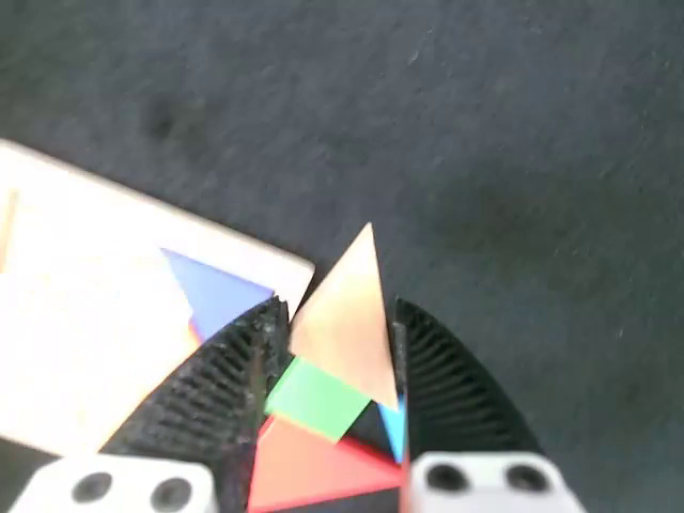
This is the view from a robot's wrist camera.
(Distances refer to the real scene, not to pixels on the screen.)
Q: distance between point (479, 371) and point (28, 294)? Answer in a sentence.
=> Measured point to point, point (479, 371) and point (28, 294) are 17.8 cm apart.
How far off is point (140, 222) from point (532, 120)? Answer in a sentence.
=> The Euclidean distance from point (532, 120) to point (140, 222) measures 15.0 cm.
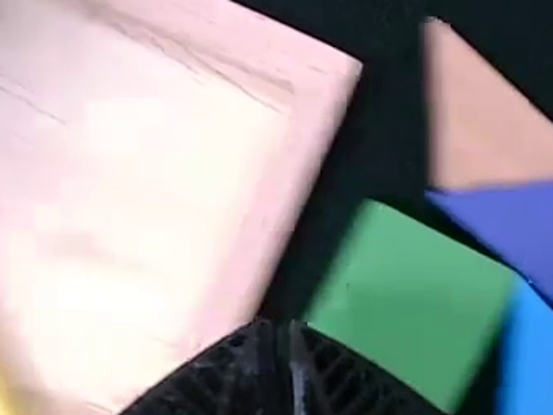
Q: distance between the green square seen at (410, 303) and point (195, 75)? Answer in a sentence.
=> Measured point to point, the green square seen at (410, 303) and point (195, 75) are 6.5 cm apart.
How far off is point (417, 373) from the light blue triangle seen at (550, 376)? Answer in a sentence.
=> The Euclidean distance from the light blue triangle seen at (550, 376) to point (417, 373) measures 3.1 cm.
